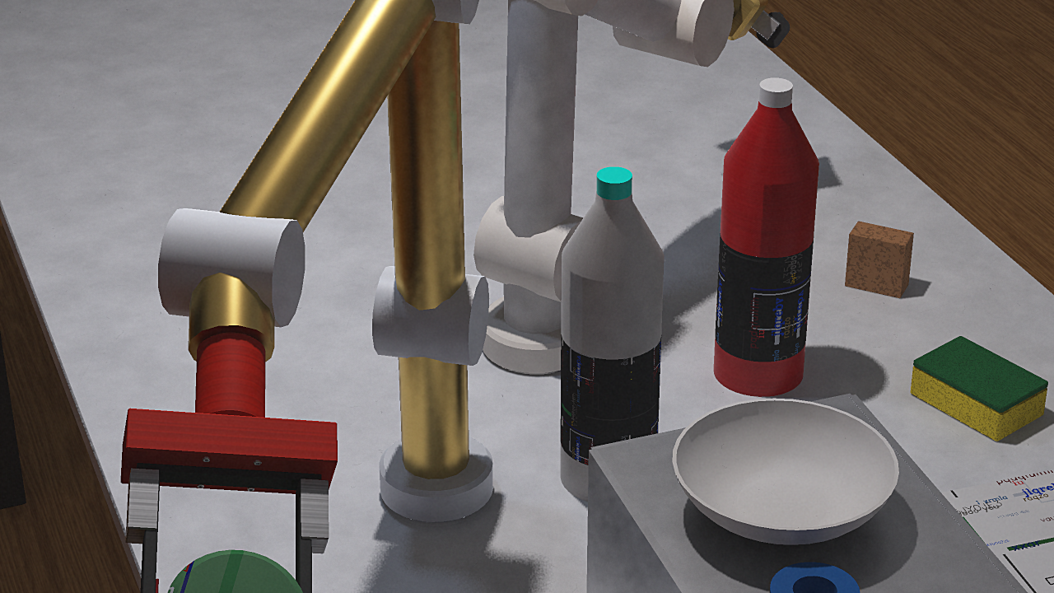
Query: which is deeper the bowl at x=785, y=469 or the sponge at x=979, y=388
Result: the sponge
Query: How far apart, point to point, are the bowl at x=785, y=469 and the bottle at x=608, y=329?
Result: 0.22 meters
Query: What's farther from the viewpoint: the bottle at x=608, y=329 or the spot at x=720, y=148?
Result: the spot at x=720, y=148
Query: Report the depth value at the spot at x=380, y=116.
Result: 2.61 meters
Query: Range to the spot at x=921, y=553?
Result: 1.63 meters
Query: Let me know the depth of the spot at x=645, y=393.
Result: 1.89 meters
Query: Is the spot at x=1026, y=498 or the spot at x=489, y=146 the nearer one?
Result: the spot at x=1026, y=498
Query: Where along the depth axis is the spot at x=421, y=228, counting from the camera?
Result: 1.78 meters
